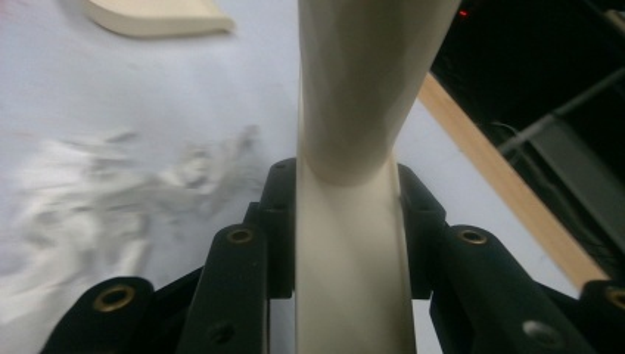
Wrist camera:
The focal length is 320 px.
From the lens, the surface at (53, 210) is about 5.9 inches away.
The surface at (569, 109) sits 48.7 inches from the camera.
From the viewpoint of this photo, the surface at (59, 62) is 7.5 inches away.
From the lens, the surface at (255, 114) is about 9.2 inches away.
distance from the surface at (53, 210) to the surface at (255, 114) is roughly 5.2 inches
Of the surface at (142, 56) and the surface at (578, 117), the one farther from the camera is the surface at (578, 117).
